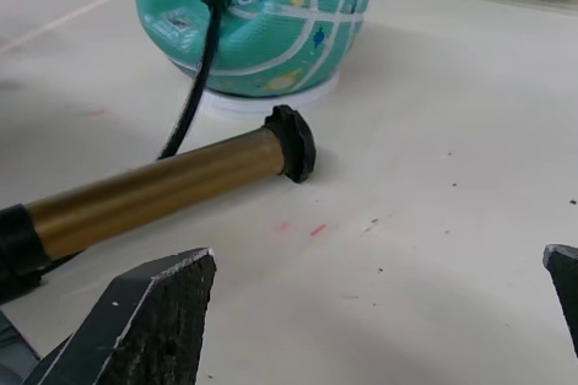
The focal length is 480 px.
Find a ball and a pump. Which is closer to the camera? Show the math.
Ball: at (253, 5), depth: about 28.6 cm
Pump: at (144, 199), depth: about 23.6 cm
Compare the depths: 23.6 < 28.6
Closer to the camera: pump
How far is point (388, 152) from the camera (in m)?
0.312
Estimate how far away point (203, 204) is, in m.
0.280
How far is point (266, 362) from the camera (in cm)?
19.9
